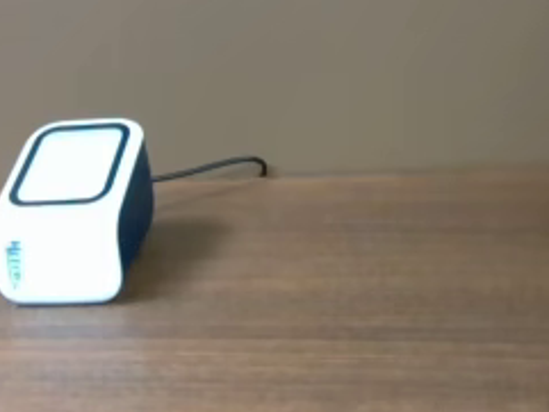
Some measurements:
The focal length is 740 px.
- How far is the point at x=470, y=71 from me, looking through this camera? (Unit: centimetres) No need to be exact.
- About 58 centimetres from the camera.
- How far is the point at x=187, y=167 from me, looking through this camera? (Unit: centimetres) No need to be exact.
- About 66 centimetres from the camera.
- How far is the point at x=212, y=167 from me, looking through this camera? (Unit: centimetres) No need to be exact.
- About 65 centimetres from the camera.
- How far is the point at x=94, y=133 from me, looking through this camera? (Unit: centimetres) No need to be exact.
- About 54 centimetres from the camera.
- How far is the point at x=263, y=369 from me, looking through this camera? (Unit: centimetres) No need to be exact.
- About 41 centimetres from the camera.
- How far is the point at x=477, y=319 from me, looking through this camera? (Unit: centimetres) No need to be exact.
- About 43 centimetres from the camera.
